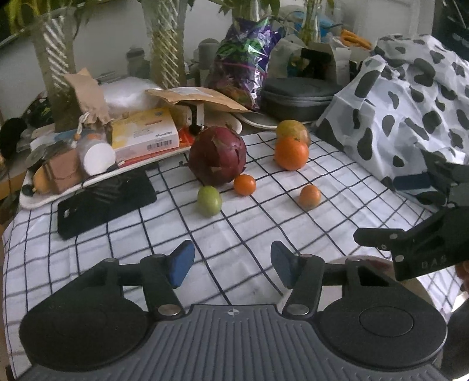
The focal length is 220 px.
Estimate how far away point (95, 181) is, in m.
0.268
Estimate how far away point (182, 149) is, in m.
0.325
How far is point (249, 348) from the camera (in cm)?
4.2
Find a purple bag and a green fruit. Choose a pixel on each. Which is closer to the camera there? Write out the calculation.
Purple bag: at (238, 70), depth ≈ 38.1 cm
Green fruit: at (209, 199), depth ≈ 24.7 cm
Depths: 24.7 < 38.1
Closer: green fruit
